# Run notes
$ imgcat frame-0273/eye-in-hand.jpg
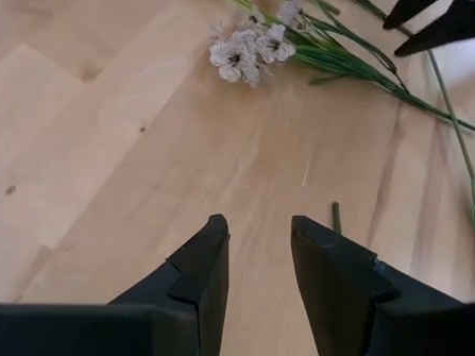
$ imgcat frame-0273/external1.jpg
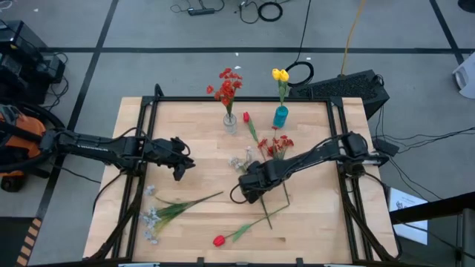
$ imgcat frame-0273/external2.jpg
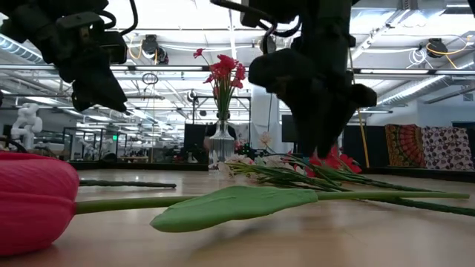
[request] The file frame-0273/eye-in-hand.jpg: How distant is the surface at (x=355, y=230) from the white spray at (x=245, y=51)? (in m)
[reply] about 0.160 m
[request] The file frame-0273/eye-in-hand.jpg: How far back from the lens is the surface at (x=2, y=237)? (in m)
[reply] about 0.171 m
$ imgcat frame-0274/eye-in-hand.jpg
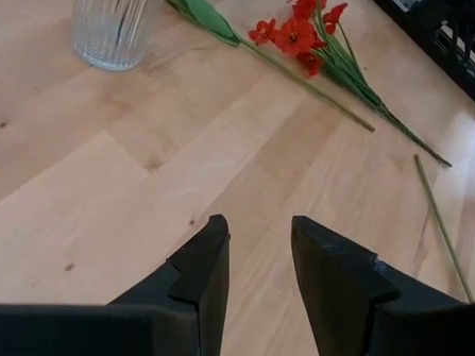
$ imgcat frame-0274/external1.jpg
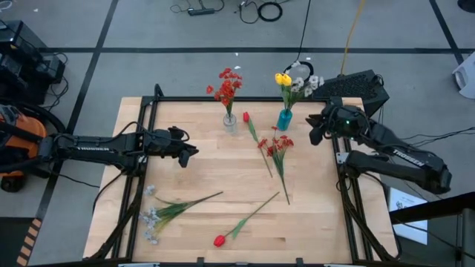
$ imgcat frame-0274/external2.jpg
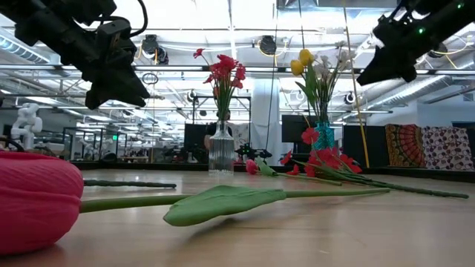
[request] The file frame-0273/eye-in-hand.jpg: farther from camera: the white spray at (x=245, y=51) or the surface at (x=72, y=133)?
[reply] the white spray at (x=245, y=51)
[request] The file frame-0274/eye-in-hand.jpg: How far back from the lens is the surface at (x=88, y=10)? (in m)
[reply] about 0.229 m
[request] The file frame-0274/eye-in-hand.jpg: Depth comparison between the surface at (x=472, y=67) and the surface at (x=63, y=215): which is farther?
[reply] the surface at (x=472, y=67)
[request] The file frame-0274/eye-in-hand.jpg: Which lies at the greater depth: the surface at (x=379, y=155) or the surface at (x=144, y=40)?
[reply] the surface at (x=379, y=155)
